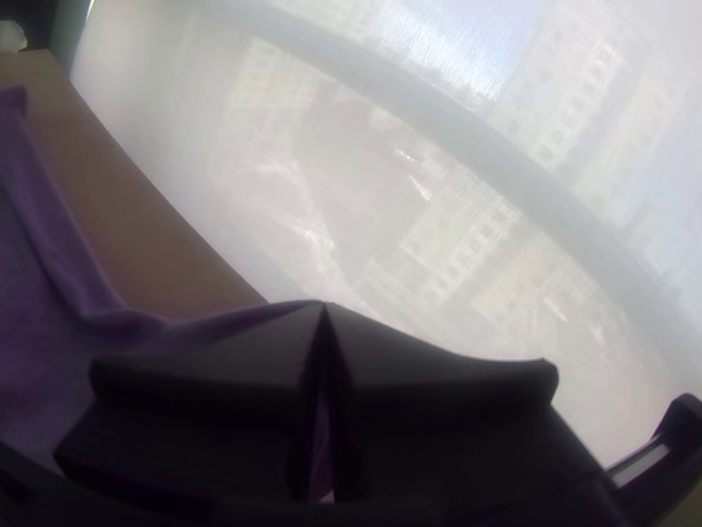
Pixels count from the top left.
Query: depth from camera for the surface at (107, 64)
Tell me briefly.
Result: 22.8 in.
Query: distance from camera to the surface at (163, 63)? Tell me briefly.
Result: Estimated at 20.3 in.
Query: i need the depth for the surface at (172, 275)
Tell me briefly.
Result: Estimated at 8.8 in.
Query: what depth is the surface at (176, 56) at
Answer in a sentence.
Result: The surface at (176, 56) sits about 19.7 in away.
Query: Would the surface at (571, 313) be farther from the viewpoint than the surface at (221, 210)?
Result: no
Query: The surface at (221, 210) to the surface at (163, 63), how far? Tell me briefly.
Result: About 13.7 in.
